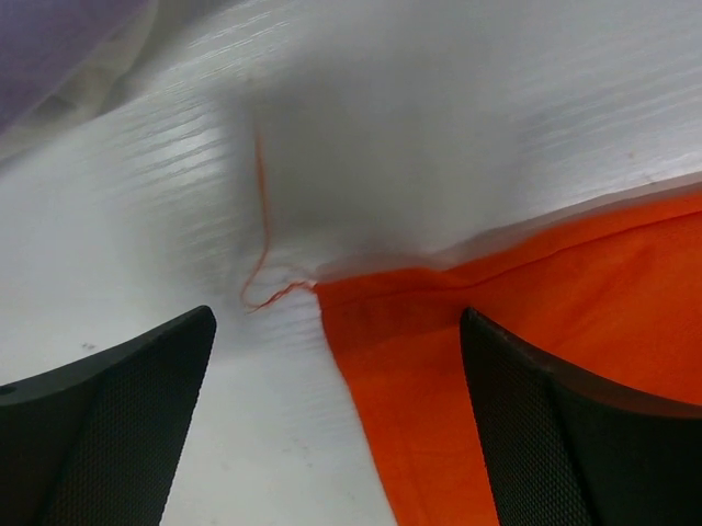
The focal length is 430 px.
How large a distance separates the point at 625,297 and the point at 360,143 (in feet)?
0.372

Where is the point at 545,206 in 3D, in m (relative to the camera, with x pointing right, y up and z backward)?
(0.066, 0.019, -0.142)

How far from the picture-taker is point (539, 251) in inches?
5.87

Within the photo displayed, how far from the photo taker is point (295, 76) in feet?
0.410

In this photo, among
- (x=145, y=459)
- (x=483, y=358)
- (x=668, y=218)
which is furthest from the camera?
(x=668, y=218)

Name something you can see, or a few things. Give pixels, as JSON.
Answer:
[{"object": "loose thread", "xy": [265, 225]}]

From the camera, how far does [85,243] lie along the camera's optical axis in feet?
0.487

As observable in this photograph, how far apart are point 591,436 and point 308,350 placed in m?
0.117

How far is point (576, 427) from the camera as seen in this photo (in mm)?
70

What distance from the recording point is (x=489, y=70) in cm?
12.4

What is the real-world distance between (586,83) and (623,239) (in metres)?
0.055

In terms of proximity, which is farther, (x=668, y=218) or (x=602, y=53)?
(x=668, y=218)

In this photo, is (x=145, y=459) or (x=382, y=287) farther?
(x=382, y=287)

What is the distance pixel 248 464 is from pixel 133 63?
0.171 meters

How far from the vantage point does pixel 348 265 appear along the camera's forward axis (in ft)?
0.501

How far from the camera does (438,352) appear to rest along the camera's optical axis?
0.553ft

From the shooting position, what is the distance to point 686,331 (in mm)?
162

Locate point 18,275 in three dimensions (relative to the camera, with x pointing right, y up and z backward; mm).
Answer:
(-121, -4, -153)
